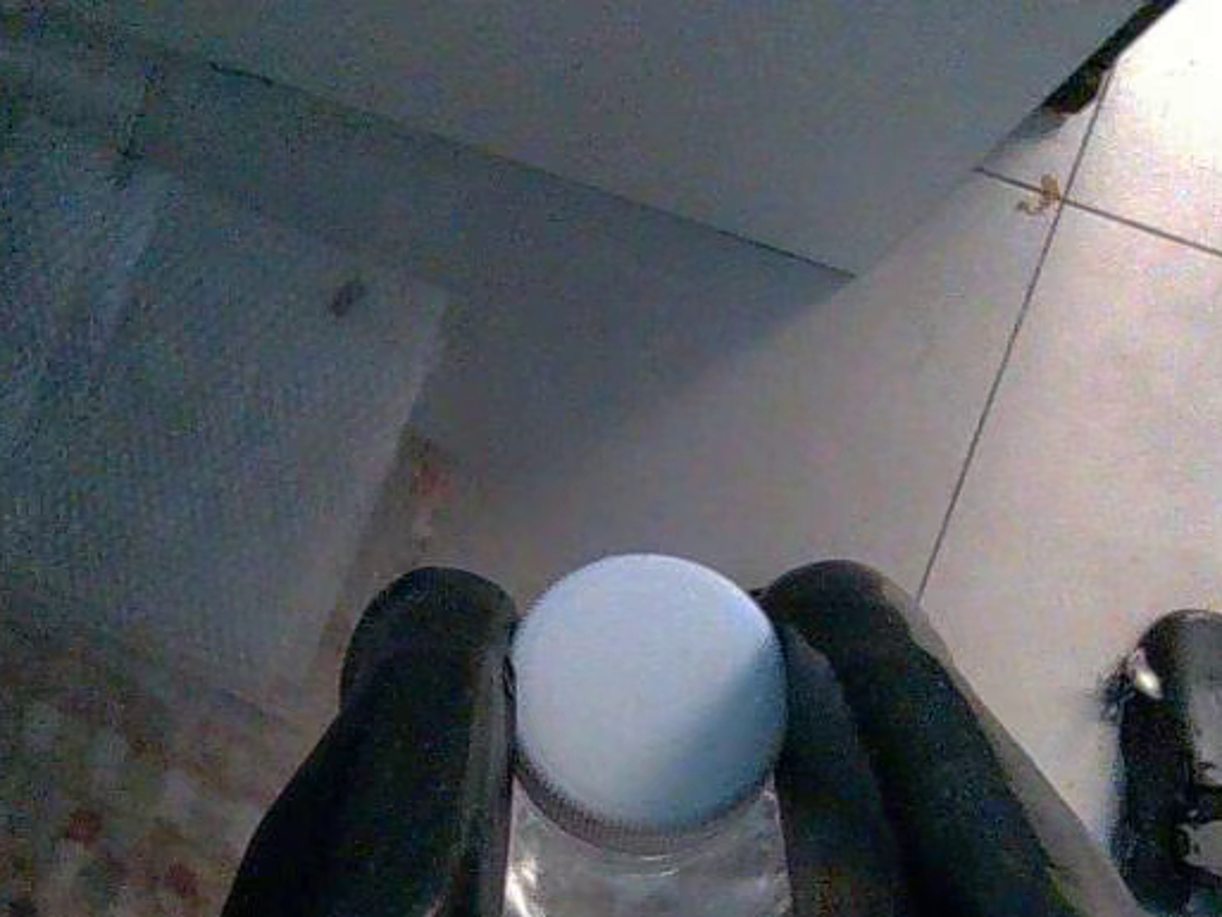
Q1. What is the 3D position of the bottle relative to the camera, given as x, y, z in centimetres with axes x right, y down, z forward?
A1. 0.4, 1.7, 8.5

